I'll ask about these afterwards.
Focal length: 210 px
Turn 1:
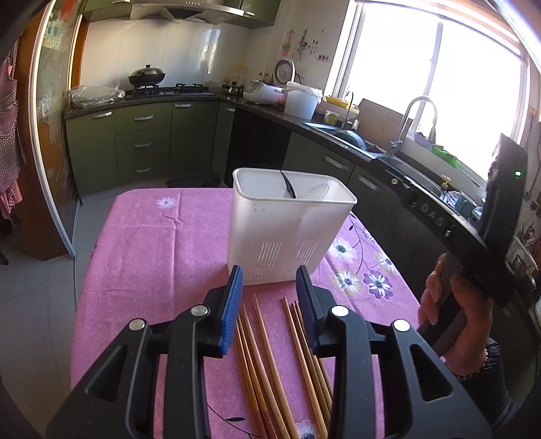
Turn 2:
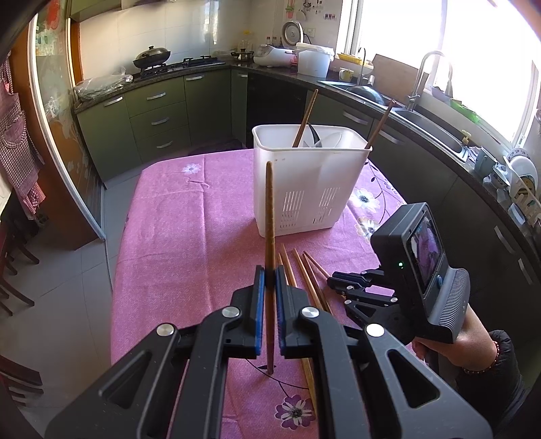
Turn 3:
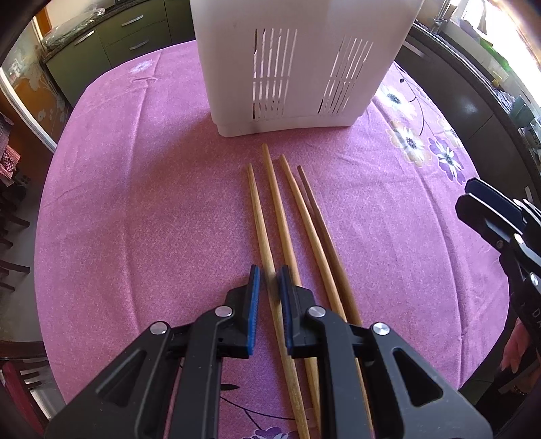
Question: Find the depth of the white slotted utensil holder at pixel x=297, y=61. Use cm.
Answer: roughly 9.8 cm

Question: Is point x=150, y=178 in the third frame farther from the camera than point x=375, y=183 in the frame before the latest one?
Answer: nope

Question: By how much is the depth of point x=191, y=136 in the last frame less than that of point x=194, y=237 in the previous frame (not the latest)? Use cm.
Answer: 14.9 cm

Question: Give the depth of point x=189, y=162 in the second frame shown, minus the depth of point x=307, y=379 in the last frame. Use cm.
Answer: 33.9 cm

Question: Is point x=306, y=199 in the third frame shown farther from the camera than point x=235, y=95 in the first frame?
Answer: nope

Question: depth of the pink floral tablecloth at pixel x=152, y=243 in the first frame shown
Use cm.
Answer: roughly 30.9 cm

